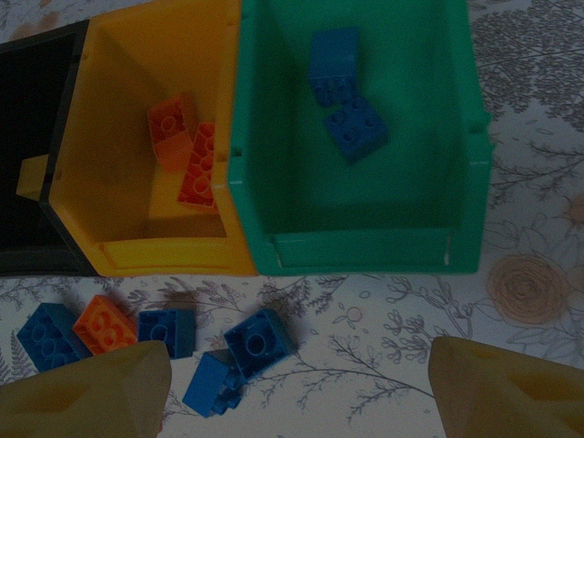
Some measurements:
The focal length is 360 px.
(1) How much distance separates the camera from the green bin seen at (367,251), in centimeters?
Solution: 19.1cm.
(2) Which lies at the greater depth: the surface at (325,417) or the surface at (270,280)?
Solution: The surface at (270,280).
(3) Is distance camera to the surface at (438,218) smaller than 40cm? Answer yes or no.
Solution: Yes.
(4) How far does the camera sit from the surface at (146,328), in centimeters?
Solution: 24.2cm.
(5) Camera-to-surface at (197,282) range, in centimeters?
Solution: 26.2cm.
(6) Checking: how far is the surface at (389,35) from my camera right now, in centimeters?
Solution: 24.8cm.
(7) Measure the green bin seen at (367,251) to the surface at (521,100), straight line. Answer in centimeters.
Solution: 14.5cm.
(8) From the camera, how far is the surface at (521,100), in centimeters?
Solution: 22.5cm.
